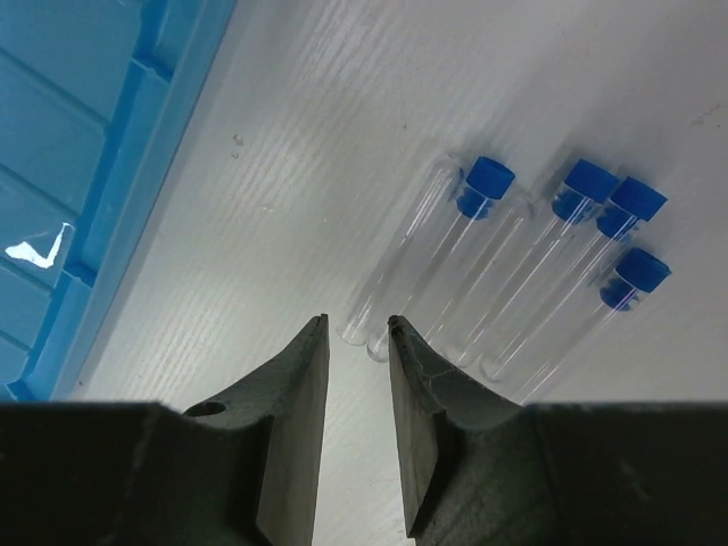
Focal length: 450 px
Along the viewing direction, how far away is the blue ribbed lid seen at (587, 179), in millimeters?
127
Relative to where the hand is now, is the blue ribbed lid seen at (587, 179) left or right?
right
